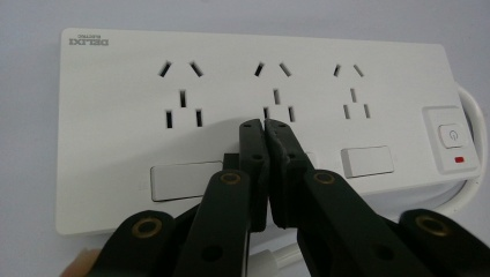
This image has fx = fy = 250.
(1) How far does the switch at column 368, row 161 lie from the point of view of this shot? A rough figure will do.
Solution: Approximately 12 centimeters.
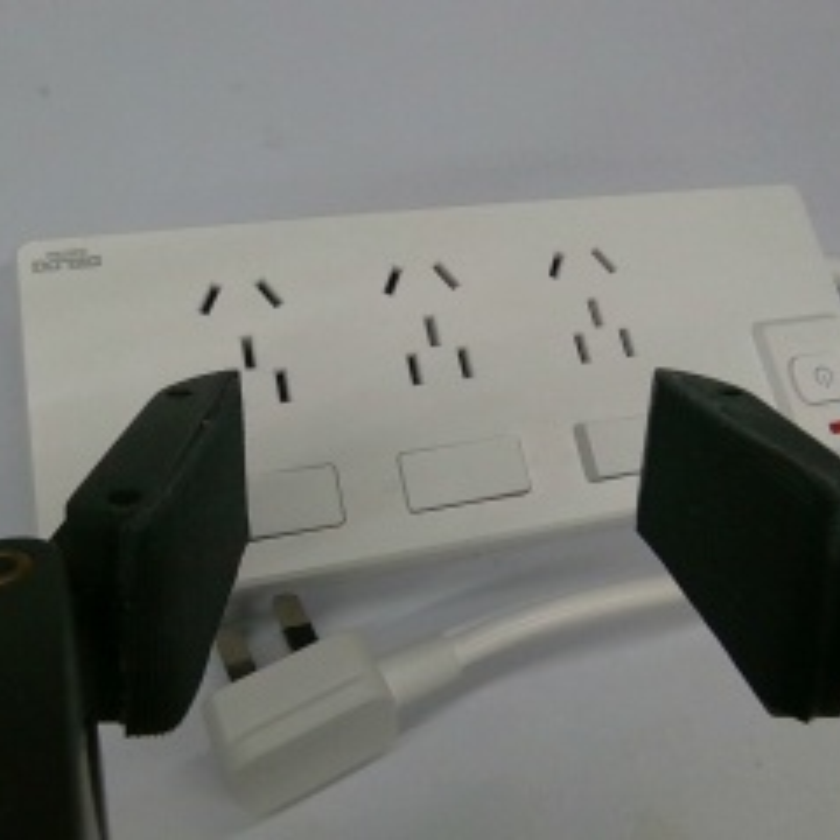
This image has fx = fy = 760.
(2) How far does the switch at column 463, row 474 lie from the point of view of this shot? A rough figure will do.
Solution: Approximately 17 centimeters.
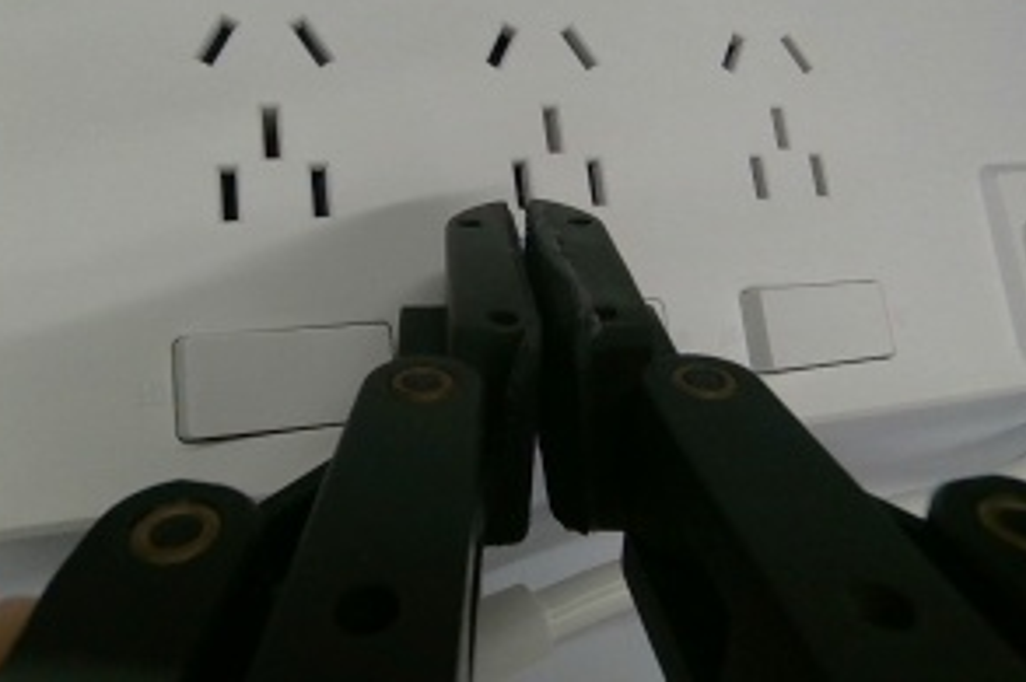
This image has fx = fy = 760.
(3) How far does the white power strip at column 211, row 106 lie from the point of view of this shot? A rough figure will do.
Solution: Approximately 11 centimeters.
